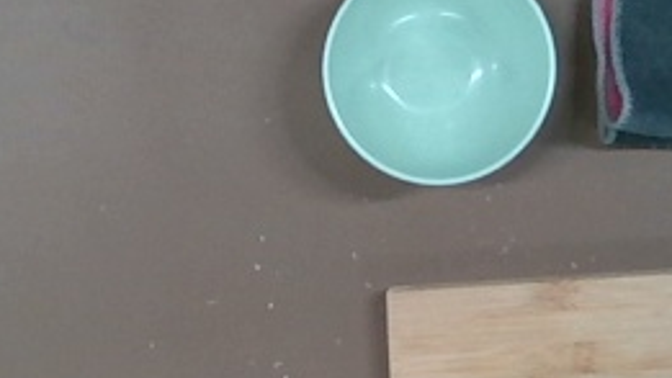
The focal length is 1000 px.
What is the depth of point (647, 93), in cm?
53.2
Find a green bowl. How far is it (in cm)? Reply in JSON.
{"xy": [436, 65], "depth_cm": 55.6}
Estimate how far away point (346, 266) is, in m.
0.58
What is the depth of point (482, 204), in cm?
57.5
